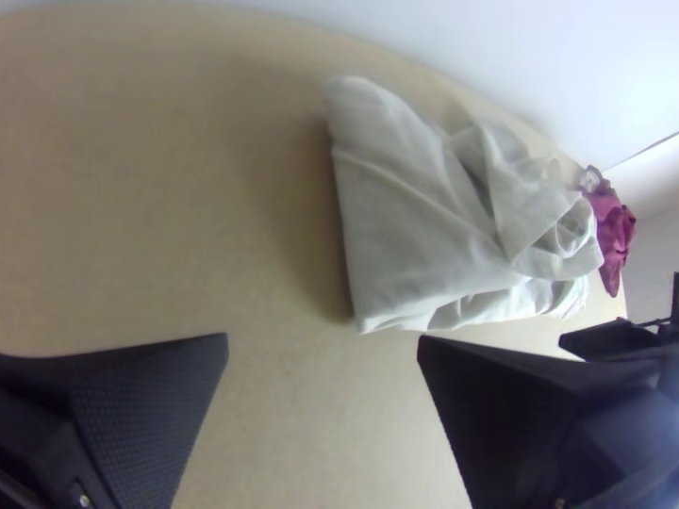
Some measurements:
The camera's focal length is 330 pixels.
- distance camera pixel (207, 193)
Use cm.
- I'd say 19 centimeters.
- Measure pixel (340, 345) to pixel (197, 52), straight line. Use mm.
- The distance is about 251 millimeters.
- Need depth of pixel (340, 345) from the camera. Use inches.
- That's 8 inches.
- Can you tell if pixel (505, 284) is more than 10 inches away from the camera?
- no
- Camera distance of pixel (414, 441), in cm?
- About 20 centimeters.
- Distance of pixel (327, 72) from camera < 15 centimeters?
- no
